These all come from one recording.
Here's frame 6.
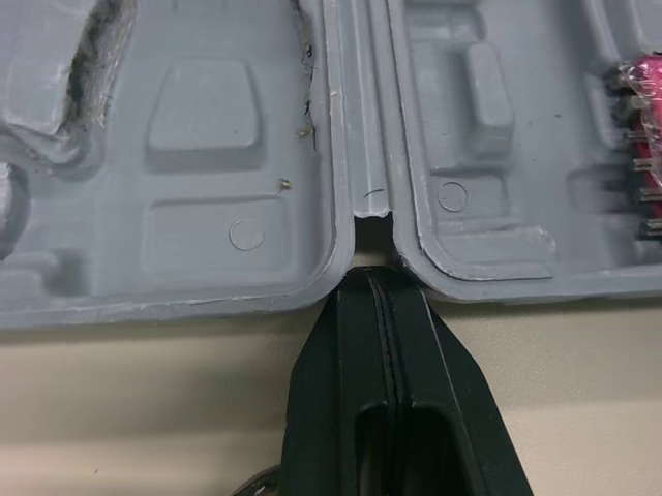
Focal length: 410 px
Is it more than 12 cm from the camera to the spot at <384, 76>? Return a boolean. false
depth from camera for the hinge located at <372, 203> 8.2 cm
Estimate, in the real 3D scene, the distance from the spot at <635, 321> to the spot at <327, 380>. 8.3 cm
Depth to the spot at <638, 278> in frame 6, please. 8.7 cm
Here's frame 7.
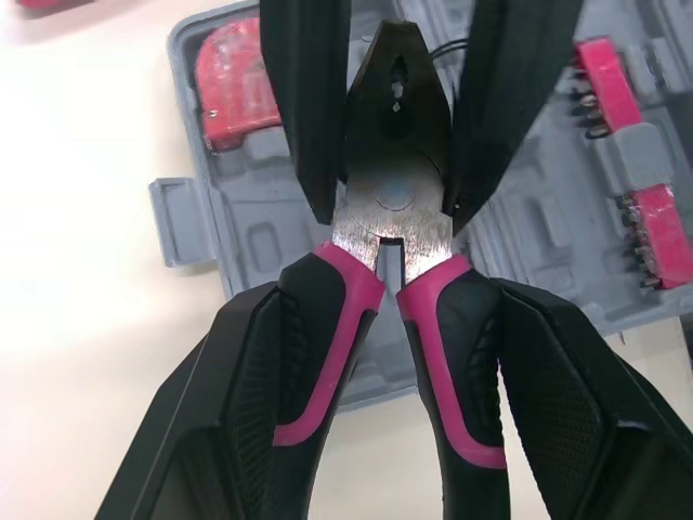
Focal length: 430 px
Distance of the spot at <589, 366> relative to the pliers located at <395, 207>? 4.7 cm
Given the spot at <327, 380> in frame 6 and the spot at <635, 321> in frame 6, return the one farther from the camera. the spot at <635, 321> in frame 6
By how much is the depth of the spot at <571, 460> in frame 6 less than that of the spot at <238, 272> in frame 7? 10.2 cm
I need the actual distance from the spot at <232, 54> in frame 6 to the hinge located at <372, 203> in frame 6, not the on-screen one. 5.6 cm
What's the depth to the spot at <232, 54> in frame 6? 10.3 cm
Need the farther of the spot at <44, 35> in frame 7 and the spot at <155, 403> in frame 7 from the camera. the spot at <44, 35> in frame 7
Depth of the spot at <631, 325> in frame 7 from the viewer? 18.9 cm
